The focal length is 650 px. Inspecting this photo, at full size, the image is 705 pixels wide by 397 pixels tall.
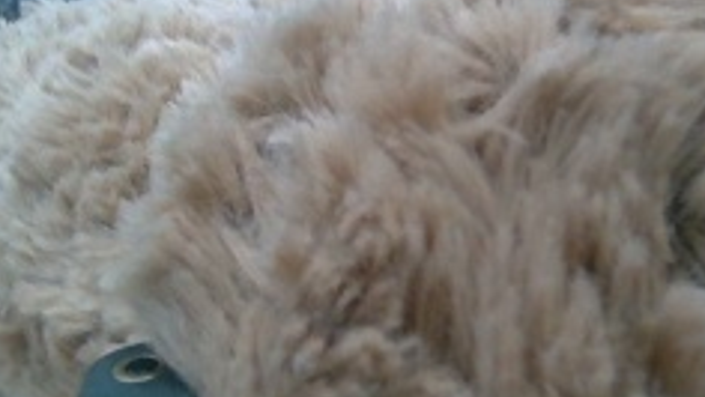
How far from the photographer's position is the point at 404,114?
0.225ft

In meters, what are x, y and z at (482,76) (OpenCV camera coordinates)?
(0.014, -0.013, 0.068)

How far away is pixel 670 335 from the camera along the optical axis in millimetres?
66

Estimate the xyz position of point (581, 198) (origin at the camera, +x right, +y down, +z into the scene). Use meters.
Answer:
(0.025, 0.000, 0.069)

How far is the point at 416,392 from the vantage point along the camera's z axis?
0.07 meters

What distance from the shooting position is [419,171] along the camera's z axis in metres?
0.07

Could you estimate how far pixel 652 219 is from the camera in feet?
0.23

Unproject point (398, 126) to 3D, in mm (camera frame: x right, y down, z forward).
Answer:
(5, -8, 69)

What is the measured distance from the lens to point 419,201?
0.07 meters

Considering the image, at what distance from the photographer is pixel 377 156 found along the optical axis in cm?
6.9

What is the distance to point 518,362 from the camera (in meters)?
0.07

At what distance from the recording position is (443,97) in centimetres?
6.8
